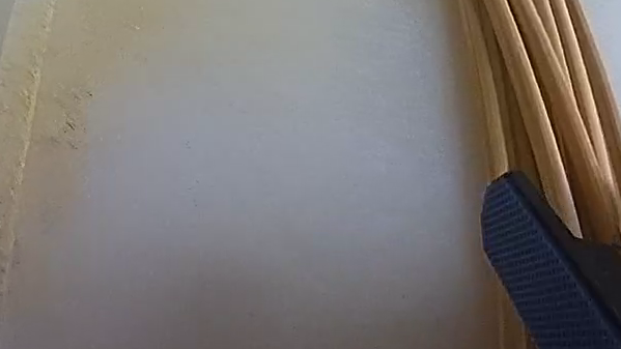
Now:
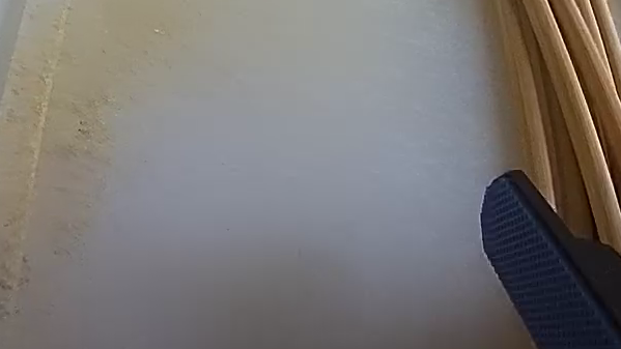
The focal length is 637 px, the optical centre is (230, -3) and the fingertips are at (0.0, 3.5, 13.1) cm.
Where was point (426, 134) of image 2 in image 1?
[390, 129]
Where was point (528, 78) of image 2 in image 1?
[488, 77]
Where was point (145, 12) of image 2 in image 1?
[127, 11]
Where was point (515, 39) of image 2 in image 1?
[477, 39]
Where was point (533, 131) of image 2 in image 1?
[492, 127]
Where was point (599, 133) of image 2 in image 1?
[555, 131]
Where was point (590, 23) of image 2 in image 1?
[549, 26]
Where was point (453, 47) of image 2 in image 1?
[418, 45]
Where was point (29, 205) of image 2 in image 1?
[19, 192]
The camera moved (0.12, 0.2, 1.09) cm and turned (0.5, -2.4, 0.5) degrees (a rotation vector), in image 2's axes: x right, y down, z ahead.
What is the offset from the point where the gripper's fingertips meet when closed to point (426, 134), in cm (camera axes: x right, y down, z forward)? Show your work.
Match in image 1: (390, 129)
Lens distortion: small
Corrected for the turn = (390, 129) rotated by (-0.5, 2.4, -0.5) degrees = (420, 135)
Parallax in x = 420 - 426 = -6 px, too small to triangulate
Estimated depth: about 15.7 cm
Right of the camera: about 5.1 cm
Down from the camera: about 3.6 cm
From the fingertips = (right, down, depth) - fingertips = (5.1, 3.6, 15.7) - (0.0, 3.5, 13.1) = (5.1, 0.1, 2.6) cm
Between the fingers? no
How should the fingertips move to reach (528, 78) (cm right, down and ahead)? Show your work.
Match in image 1: (488, 77)
Lens distortion: too large to triangulate
Estimated depth: about 16.0 cm
Right of the camera: about 8.1 cm
Down from the camera: about 2.2 cm
From the fingertips = (right, down, depth) - fingertips = (8.1, 2.2, 16.0) - (0.0, 3.5, 13.1) = (8.1, -1.3, 2.9) cm
Between the fingers? no
